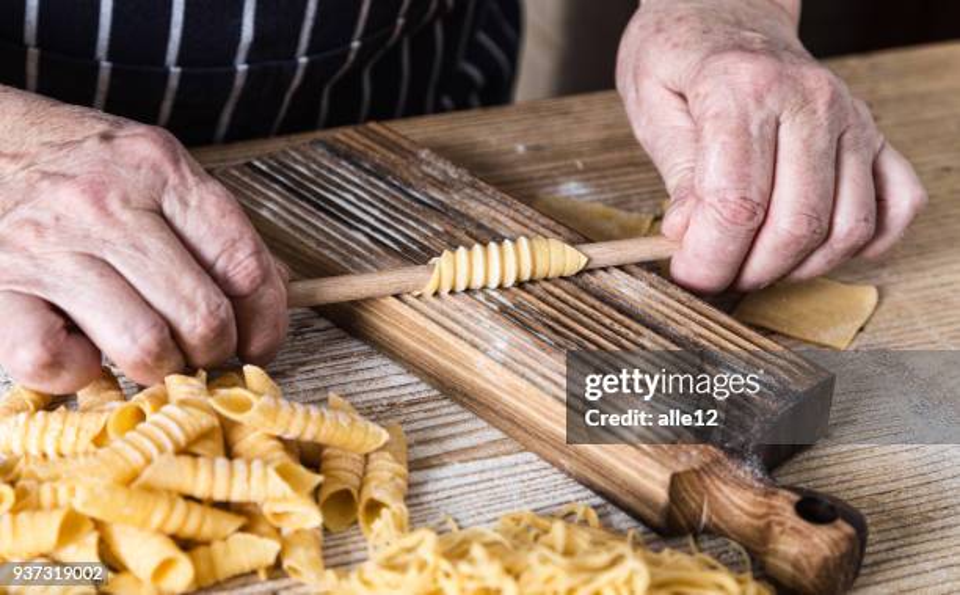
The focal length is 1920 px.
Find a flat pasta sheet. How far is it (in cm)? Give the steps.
Location: (811, 310)
Edges: (736, 310), (876, 308)
Span in pixels = √((876 − 736)² + (310 − 308)²) = 140 px
Physical span ≈ 5.3 cm
Depth = focal length × physical span ÷ span in pixels = 1920 × 5.3 ÷ 140 = 72.7 cm
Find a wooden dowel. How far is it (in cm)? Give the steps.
Location: (425, 270)
Edges: (287, 299), (673, 245)
Span in pixels = √((673 − 287)² + (299 − 245)²) = 390 px
Physical span ≈ 13.7 cm
Depth = focal length × physical span ÷ span in pixels = 1920 × 13.7 ÷ 390 = 67.4 cm
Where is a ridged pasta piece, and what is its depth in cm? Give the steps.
Location: (228, 478)
Edges: (140, 474), (319, 482)
Span in pixels = √((319 − 140)² + (482 − 474)²) = 179 px
Physical span ≈ 5.5 cm
Depth = focal length × physical span ÷ span in pixels = 1920 × 5.5 ÷ 179 = 59.0 cm
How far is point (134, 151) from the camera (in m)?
0.651
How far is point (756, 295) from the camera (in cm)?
73.5
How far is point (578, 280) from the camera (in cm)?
69.8
